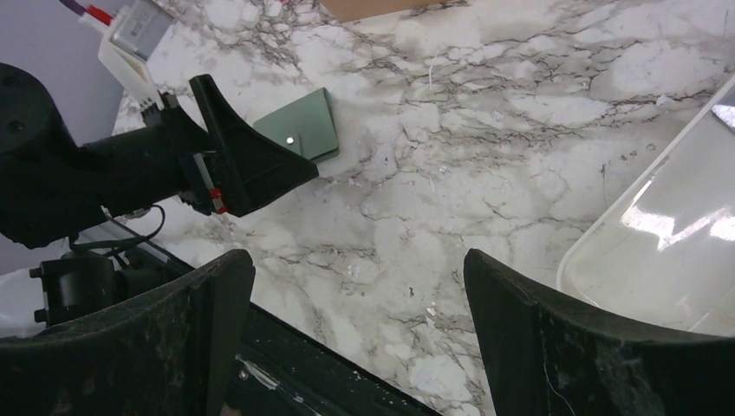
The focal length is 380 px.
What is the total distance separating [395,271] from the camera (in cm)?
37.3

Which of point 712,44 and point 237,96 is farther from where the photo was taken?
point 237,96

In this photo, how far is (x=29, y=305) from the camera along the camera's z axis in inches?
14.81

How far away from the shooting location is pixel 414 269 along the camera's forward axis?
365mm

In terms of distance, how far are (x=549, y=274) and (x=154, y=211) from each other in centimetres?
53.4

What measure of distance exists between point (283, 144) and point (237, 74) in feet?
0.463

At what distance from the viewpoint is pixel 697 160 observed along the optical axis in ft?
0.891

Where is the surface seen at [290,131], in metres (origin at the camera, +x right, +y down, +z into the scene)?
(-0.092, -0.092, 0.439)

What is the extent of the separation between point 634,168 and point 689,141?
3.8 cm

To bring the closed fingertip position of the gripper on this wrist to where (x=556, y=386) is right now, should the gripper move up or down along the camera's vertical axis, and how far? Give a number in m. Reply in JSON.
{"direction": "down", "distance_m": 0.017}

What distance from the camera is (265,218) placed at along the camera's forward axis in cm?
45.6

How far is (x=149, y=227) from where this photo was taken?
0.561 meters

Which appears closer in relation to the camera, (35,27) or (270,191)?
(270,191)

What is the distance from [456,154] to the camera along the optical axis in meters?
0.356

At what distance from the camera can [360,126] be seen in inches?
16.03

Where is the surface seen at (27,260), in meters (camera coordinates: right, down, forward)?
(-0.573, 0.084, 0.622)

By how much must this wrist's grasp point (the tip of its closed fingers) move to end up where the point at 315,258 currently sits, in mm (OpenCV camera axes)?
(-54, 35, 269)

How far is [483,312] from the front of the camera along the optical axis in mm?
123

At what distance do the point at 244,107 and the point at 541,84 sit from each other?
1.160 ft

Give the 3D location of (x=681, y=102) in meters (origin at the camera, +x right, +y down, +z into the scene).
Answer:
(0.235, -0.081, 0.280)

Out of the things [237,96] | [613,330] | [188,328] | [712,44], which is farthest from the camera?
[237,96]

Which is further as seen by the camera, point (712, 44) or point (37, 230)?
point (712, 44)

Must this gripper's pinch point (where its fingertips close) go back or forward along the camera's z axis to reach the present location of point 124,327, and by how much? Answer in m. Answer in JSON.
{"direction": "back", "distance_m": 0.074}

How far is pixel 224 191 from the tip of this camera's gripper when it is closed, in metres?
0.169

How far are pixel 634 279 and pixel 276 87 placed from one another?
422mm

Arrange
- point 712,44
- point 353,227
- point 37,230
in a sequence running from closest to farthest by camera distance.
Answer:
point 37,230 → point 712,44 → point 353,227

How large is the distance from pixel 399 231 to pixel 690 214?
0.231 m
